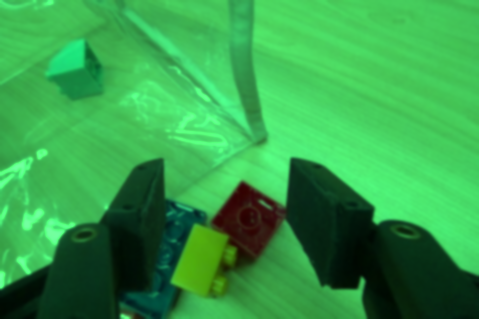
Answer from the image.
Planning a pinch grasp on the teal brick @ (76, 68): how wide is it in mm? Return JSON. {"value_mm": 39}
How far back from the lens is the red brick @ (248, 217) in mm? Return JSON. {"value_mm": 166}
